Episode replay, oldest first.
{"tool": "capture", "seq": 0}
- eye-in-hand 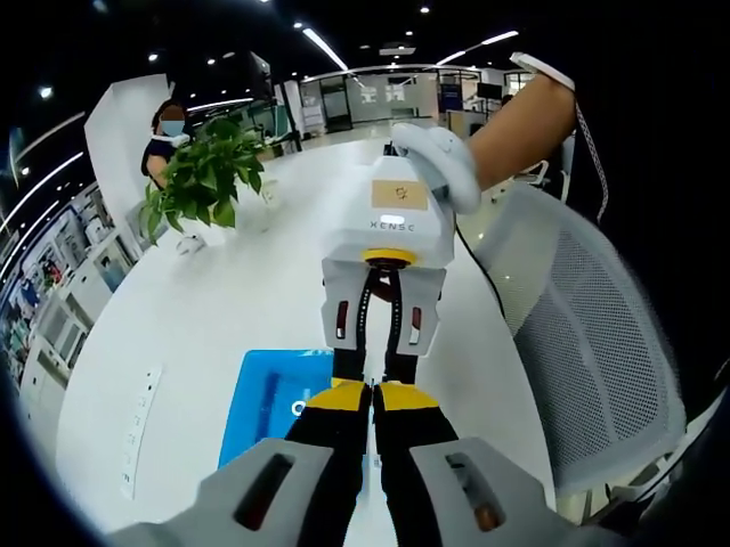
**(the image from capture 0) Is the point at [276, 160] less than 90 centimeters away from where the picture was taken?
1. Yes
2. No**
2. No

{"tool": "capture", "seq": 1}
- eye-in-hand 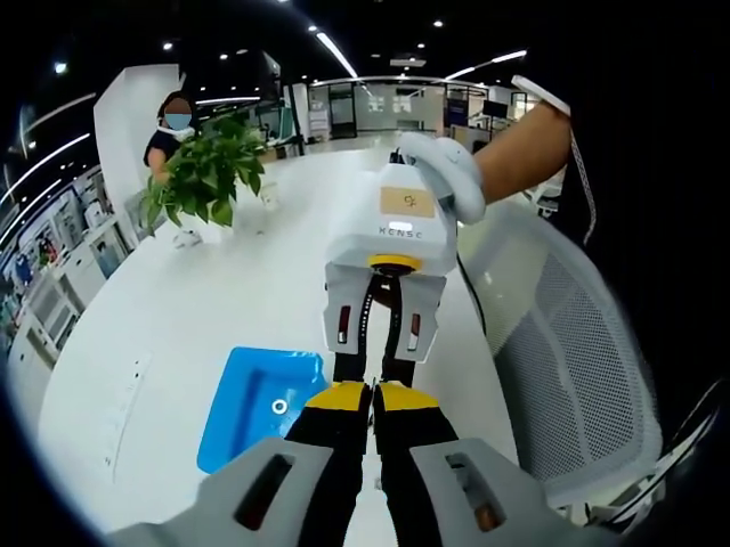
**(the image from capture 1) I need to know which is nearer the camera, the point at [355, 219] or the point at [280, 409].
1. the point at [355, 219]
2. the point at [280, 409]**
1. the point at [355, 219]

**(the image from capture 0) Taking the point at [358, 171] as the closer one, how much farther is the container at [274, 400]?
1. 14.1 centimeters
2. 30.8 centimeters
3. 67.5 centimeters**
1. 14.1 centimeters

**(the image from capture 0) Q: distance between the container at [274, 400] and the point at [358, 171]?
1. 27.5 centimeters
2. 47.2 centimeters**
1. 27.5 centimeters

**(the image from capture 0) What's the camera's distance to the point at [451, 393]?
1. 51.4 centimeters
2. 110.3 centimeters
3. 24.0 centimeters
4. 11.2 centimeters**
3. 24.0 centimeters

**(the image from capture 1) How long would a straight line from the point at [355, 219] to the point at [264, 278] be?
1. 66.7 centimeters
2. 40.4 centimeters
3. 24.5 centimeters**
2. 40.4 centimeters

